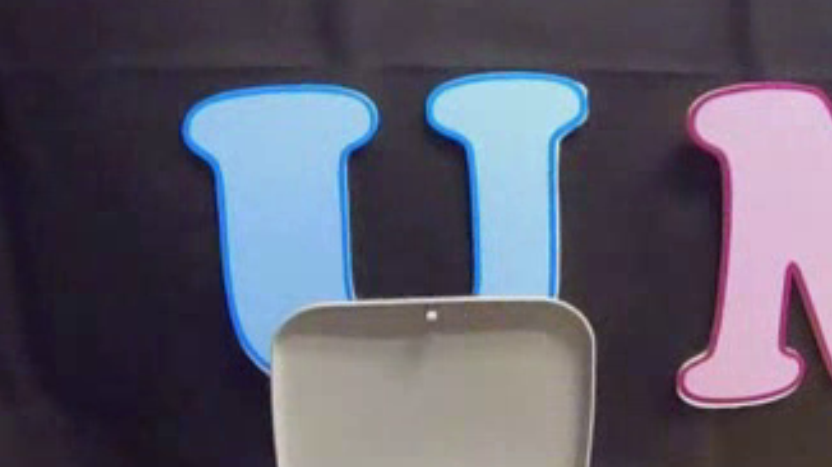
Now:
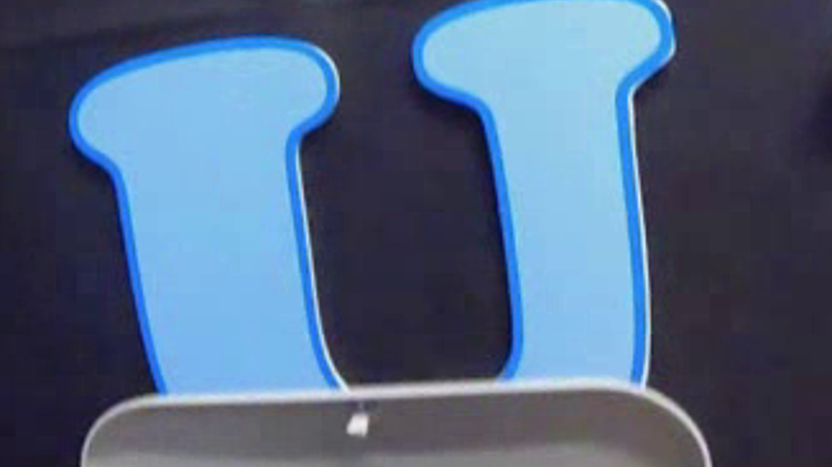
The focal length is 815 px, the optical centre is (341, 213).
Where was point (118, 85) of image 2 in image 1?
[221, 108]
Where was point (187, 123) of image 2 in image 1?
[271, 139]
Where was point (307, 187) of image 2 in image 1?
[350, 187]
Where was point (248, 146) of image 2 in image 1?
[313, 157]
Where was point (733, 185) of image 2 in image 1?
[616, 201]
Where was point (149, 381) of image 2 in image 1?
[228, 326]
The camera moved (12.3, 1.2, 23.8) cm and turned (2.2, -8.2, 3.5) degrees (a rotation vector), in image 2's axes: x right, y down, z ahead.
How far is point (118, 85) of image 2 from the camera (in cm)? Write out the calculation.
Match in image 1: (221, 108)
Lens distortion: too large to triangulate
Depth ~ 46.3 cm
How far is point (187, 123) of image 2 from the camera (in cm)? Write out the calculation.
Match in image 1: (271, 139)
Lens distortion: too large to triangulate
Depth ~ 45.2 cm
